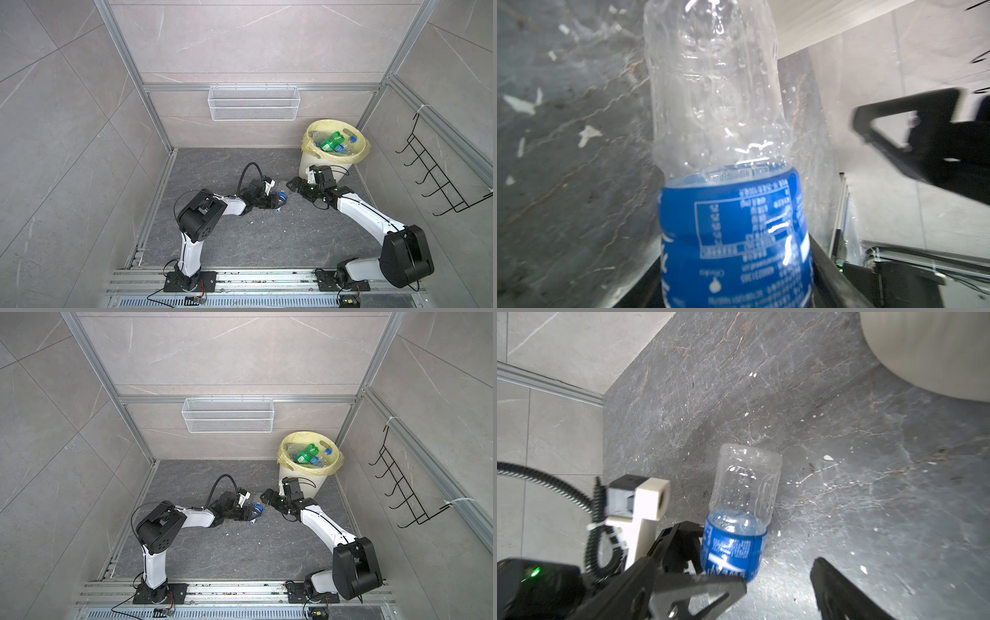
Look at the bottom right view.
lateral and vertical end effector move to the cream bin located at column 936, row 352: Right by 162 mm; up by 101 mm
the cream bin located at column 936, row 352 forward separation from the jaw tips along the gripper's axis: 96 mm
